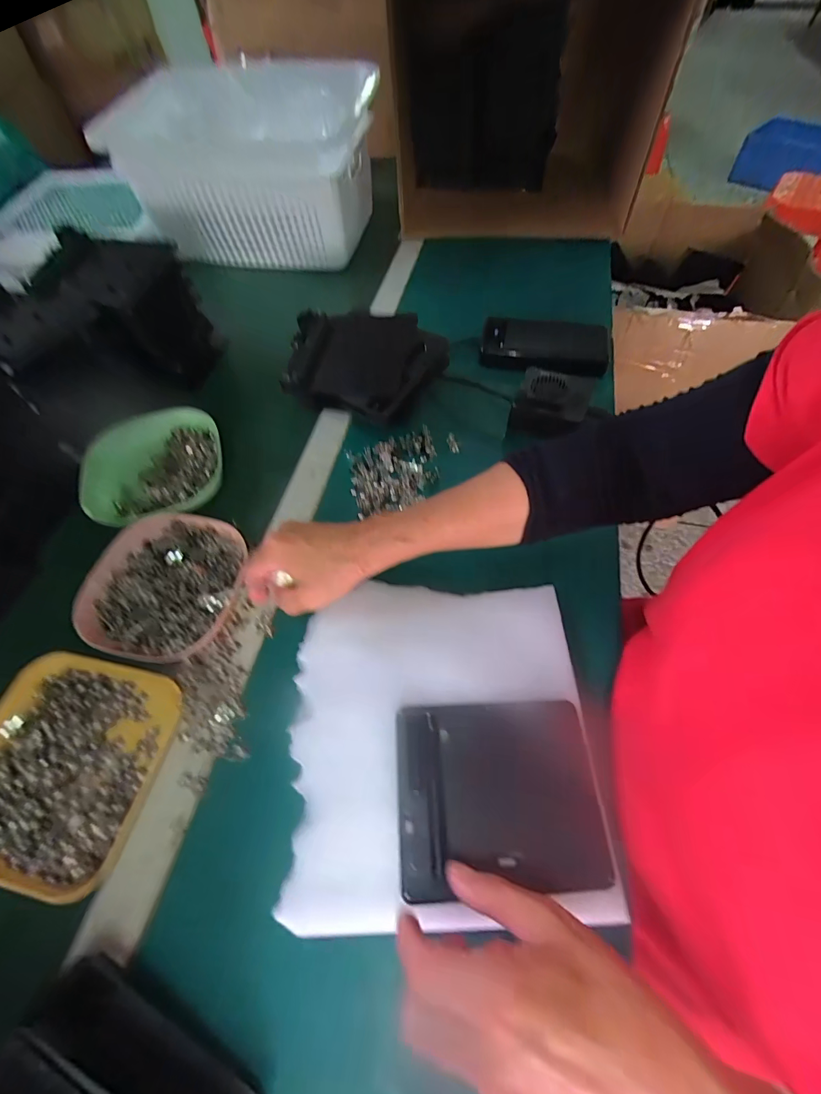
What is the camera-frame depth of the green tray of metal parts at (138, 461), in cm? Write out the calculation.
Opposite edges: (79, 470), (222, 470)
Actual size across the view ≈ 15.6 cm
Size in pixels = 222 - 79 = 143 px
Focal length ≈ 410 px
Depth = focal length × actual size / size in pixels = 410 × 15.6 / 143 = 44.7 cm
